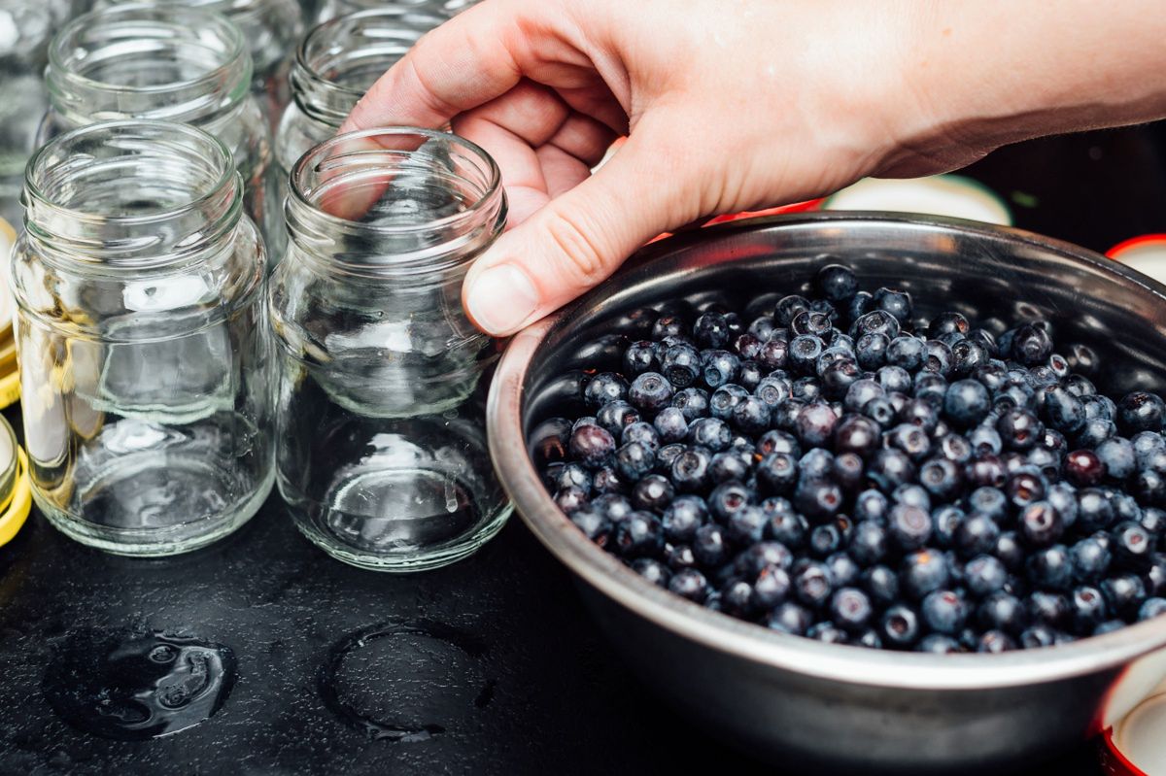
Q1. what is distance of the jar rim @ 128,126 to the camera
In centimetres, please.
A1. 48.7 cm

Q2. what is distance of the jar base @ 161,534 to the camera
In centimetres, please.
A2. 48.4 cm

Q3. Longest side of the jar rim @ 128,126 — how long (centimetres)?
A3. 5.5 cm

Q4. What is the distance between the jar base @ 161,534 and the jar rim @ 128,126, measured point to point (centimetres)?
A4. 11.2 cm

